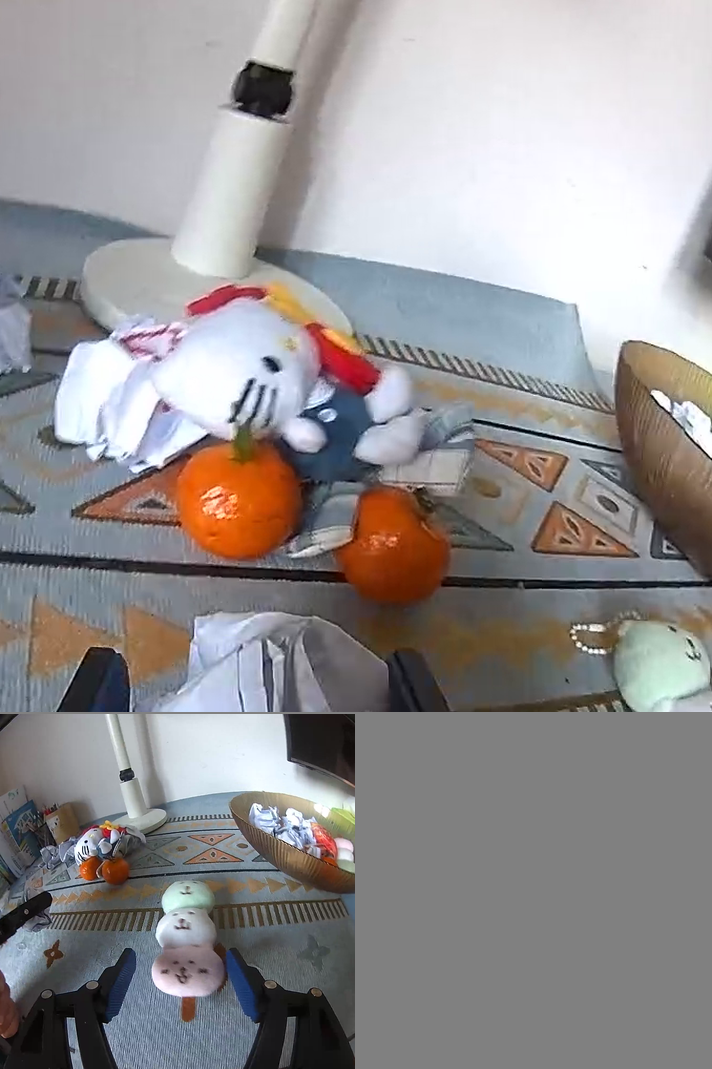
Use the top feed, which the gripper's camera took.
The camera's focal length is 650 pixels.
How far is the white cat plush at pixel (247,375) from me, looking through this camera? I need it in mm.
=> 197 millimetres
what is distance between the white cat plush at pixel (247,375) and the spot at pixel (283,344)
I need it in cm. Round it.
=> 2 centimetres
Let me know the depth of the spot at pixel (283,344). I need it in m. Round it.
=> 0.21 metres
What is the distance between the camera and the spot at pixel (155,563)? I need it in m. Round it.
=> 0.18 metres
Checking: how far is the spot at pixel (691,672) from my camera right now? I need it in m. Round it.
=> 0.20 metres
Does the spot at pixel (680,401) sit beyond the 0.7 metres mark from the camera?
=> No
